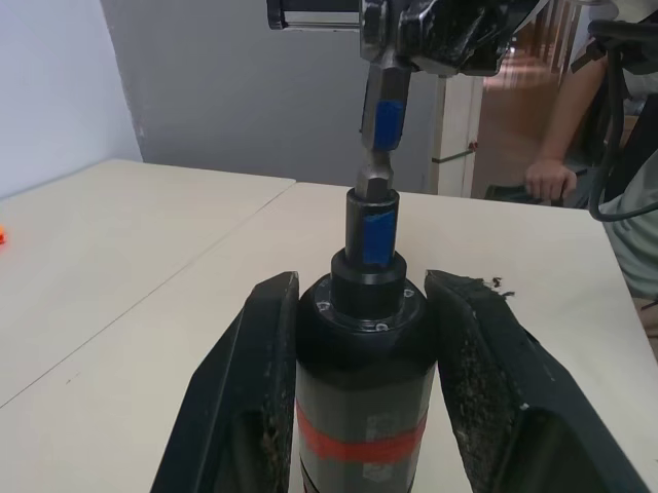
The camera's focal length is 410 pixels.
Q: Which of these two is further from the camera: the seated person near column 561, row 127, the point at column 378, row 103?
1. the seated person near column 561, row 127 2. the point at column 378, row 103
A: 1. the seated person near column 561, row 127
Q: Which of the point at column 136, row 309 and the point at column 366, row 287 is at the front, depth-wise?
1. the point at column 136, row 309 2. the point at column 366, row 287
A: 2. the point at column 366, row 287
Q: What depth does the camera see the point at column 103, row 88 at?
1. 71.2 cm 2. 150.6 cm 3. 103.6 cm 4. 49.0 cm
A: 1. 71.2 cm
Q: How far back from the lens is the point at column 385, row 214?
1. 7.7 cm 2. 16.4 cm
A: 1. 7.7 cm
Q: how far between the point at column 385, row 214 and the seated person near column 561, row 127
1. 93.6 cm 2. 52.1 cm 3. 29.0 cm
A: 1. 93.6 cm
